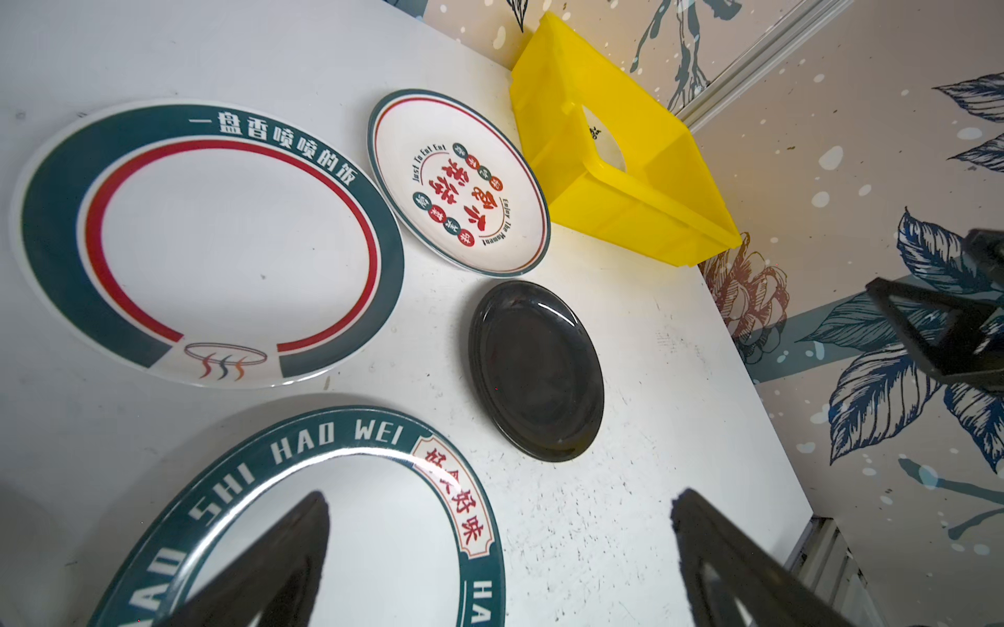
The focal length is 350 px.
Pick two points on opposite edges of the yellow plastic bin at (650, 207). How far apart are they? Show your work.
Actual size ≈ 39.1 cm
Edge pixels: (513, 80), (713, 255)
Apparent size = √((713 − 513)² + (255 − 80)²) = 266 px
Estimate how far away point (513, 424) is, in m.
0.269
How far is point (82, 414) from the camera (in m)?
0.154
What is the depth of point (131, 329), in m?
0.165
